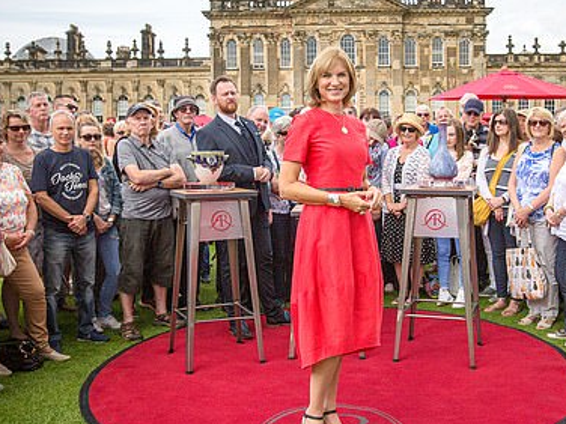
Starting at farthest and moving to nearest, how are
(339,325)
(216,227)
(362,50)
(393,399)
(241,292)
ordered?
1. (362,50)
2. (241,292)
3. (216,227)
4. (393,399)
5. (339,325)

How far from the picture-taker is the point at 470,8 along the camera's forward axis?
42690 mm

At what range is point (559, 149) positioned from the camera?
665 cm

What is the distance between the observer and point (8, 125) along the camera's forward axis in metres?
6.92

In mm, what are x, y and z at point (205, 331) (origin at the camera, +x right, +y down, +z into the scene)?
(-853, 1329, 7383)

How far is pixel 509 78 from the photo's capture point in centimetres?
1360

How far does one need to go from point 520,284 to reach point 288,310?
2.77 m

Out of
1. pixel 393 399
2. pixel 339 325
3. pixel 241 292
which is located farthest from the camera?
pixel 241 292

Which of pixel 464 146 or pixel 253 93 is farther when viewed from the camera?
pixel 253 93

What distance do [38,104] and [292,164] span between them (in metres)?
5.01

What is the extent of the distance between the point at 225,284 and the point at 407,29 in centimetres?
3972

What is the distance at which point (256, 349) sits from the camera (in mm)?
6513

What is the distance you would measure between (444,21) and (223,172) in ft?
132

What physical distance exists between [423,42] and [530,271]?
128 feet

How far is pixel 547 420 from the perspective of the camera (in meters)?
4.53

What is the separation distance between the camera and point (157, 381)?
5.73 meters

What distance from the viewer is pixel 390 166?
313 inches

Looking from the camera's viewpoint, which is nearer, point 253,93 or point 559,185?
point 559,185

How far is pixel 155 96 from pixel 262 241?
4512 centimetres

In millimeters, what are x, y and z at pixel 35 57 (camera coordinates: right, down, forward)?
(-19631, -12348, 52455)

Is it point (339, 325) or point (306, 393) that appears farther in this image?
point (306, 393)

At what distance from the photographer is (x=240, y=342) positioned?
6.83 m

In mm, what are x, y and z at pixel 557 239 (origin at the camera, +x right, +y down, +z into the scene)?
(2949, 303, 6701)
